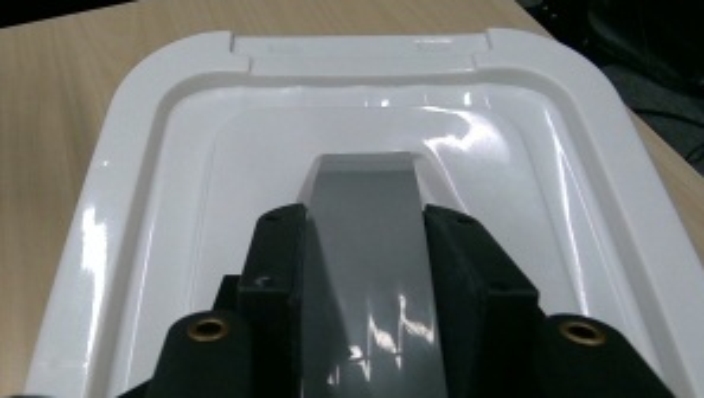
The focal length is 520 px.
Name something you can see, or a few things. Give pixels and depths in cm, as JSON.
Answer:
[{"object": "grey handle", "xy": [373, 316], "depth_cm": 8.6}]

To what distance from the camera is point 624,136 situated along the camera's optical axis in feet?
0.56

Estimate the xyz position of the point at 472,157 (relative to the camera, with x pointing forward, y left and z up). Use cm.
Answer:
(17.2, -3.9, 1.3)

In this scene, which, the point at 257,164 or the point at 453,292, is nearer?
the point at 453,292

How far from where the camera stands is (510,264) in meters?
0.08

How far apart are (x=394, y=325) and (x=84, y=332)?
0.223 ft

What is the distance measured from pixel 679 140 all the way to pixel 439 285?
1575 mm

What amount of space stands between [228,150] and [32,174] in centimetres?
24.8

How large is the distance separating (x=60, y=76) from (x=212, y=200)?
32.2 centimetres

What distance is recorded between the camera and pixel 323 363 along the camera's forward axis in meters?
0.08

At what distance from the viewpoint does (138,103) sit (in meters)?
0.17

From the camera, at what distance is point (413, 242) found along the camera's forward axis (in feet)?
0.31

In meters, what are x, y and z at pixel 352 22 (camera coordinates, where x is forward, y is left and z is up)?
(0.467, 0.001, 0.159)

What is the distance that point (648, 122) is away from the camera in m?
1.45

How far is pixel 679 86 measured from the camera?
151.7cm

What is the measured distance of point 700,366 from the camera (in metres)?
0.11

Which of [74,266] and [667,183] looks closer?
[74,266]

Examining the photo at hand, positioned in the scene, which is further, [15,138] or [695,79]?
[695,79]
